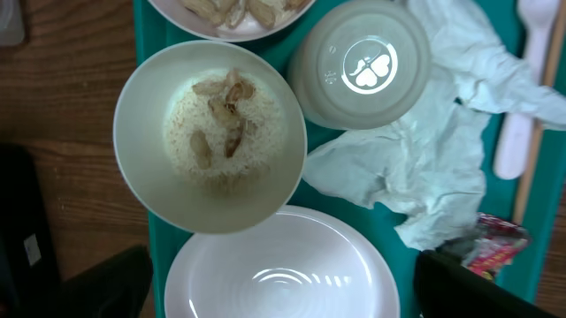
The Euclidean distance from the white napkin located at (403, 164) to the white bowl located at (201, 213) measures 5.7 in.
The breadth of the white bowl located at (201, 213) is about 4.6 in.
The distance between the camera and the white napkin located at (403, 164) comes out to 7.8 in.
